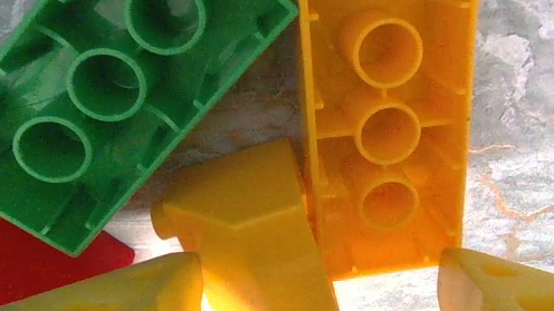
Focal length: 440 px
Prompt: From the camera's view, which side of the gripper, left or right, is opposite the side the red brick seen at (16,253) is on?
Response: right

Prompt: Going left to right through the image, is the red brick seen at (16,253) the first of the upturned orange-yellow brick seen at (387,114) and the red brick seen at (16,253) you would count?
Response: yes

